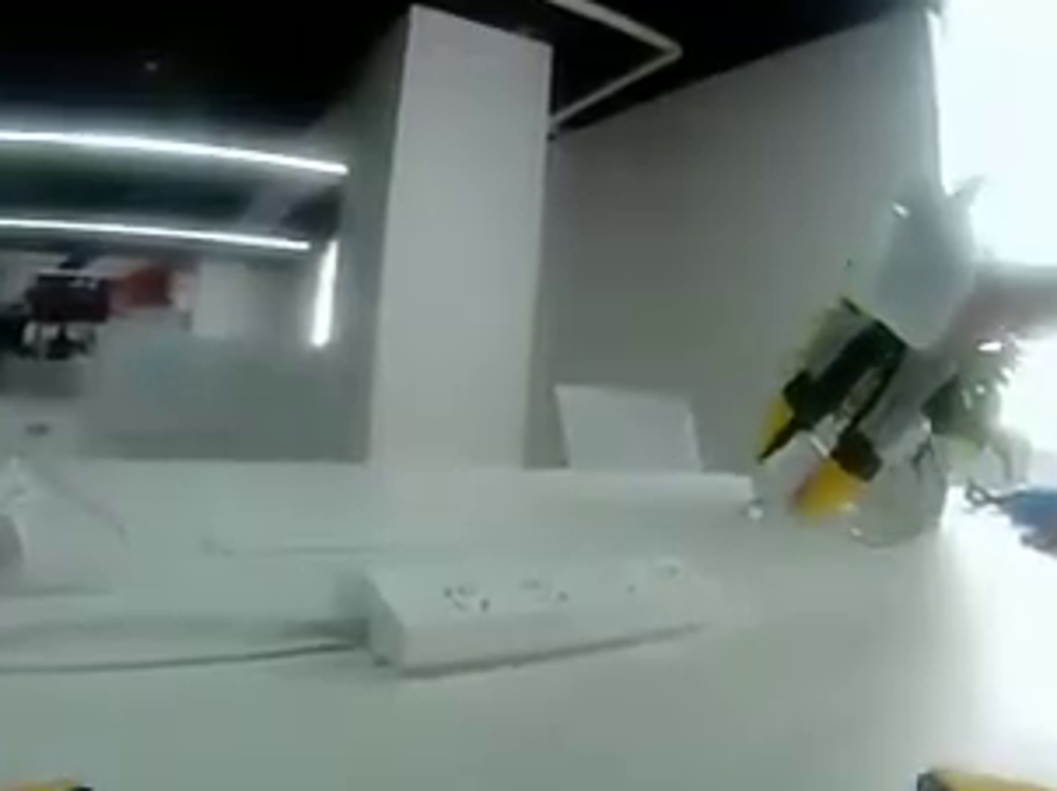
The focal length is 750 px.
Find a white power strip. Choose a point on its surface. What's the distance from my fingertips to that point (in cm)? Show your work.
Where the fingertips would meet: pixel (470, 716), depth ≈ 12.4 cm
White power strip: pixel (442, 617), depth ≈ 31.5 cm
Ahead = object depth − fingertip depth = 31.5 − 12.4 = 19.1 cm
Right of the fingertips ≈ -1.6 cm
Down from the fingertips ≈ 3.1 cm
Straight-line distance = √(ahead² + right² + down²) = √(19.1² + (-1.6)² + 3.1²) = 19.4 cm
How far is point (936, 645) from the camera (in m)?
0.358
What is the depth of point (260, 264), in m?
4.176
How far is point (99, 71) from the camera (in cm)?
322.9
